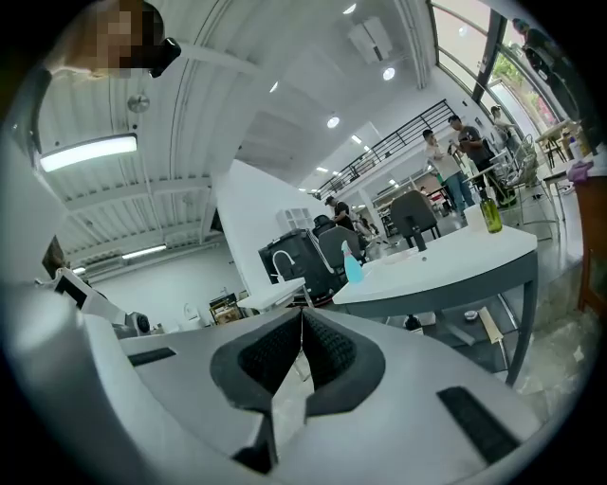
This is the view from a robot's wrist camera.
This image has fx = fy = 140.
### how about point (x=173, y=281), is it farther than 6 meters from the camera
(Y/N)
N.

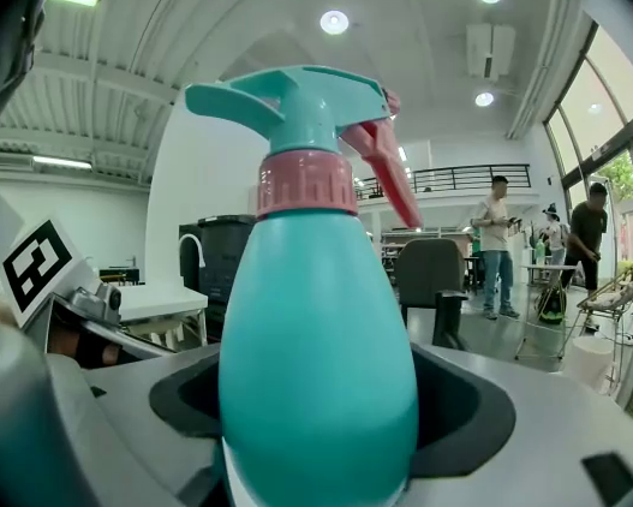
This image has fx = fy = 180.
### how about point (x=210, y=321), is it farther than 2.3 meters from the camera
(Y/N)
N.

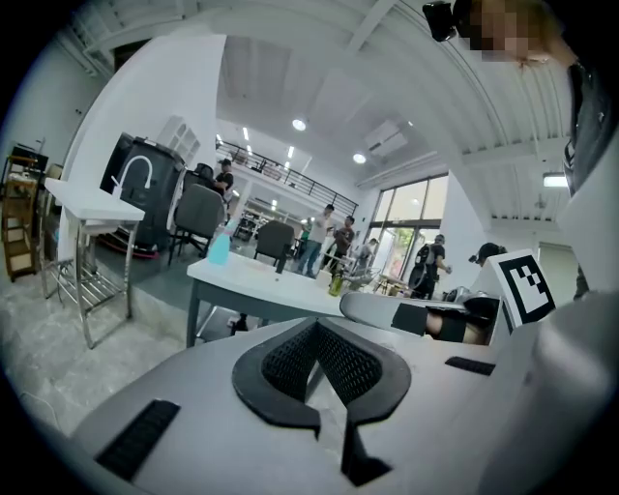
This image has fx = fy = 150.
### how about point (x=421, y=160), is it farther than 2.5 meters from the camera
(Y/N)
Y.

